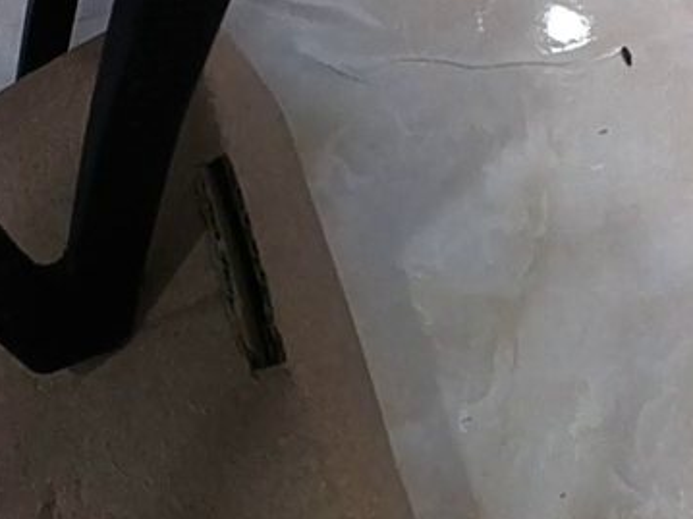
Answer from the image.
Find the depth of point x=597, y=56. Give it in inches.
Approximately 5.4in.
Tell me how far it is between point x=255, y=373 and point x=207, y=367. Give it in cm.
It's about 0.7cm.
